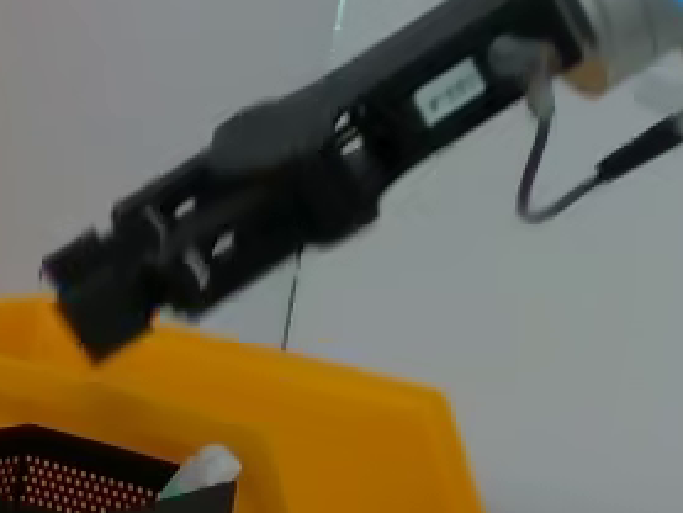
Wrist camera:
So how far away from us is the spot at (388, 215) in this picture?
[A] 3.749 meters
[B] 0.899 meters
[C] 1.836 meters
B
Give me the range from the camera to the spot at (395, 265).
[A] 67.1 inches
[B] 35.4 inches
B
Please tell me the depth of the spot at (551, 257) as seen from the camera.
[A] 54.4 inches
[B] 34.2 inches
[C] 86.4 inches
B
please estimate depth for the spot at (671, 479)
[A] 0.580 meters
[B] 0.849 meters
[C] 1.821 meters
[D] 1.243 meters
B
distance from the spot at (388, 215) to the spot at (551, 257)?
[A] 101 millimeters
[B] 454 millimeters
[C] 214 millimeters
A
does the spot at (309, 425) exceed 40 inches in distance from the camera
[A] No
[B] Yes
A
